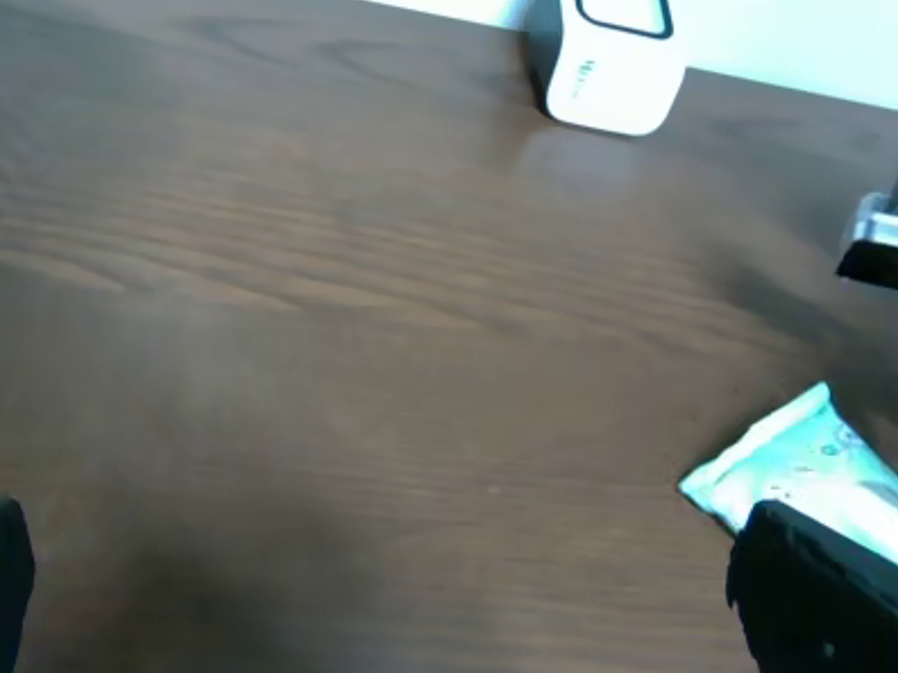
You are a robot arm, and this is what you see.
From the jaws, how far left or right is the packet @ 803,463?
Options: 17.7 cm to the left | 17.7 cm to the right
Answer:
17.7 cm to the right
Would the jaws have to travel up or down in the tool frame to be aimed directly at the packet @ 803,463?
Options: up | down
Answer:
down
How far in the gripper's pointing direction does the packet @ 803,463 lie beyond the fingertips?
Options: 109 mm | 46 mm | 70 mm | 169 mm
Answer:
169 mm
